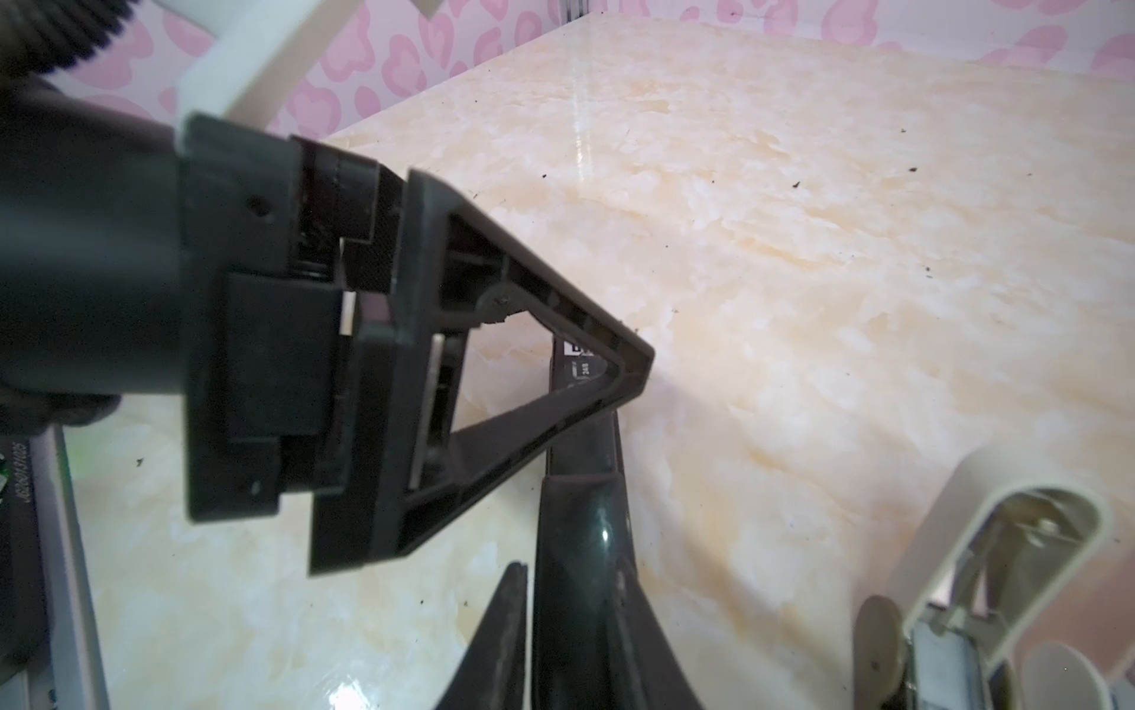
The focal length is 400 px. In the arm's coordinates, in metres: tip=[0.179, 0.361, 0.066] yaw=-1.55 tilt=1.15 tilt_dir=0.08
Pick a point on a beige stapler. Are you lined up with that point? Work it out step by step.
Beige stapler: at (1014, 526)
Where the gripper would land if lowered straight down: (559, 582)
Offset right in the image: about 0.108 m
Offset up in the image: about 0.008 m
Image right, in the arm's axes = (cos(yaw), sin(yaw)) = (cos(-1.55), sin(-1.55)) = (0.021, -1.000)
Image up, in the arm's axes = (-sin(yaw), cos(yaw)) = (1.000, 0.021)
Move = offset right * image right + offset up * image up = 0.108 * (0.021, -1.000) + 0.008 * (1.000, 0.021) = (0.010, -0.108) m
Target = tip + move = (0.179, 0.361) + (0.010, -0.108) = (0.189, 0.253) m
Length of the move = sqrt(0.010^2 + (-0.108)^2) = 0.108 m
Lined up (within 0.02 m)? 0.108 >= 0.02, so no
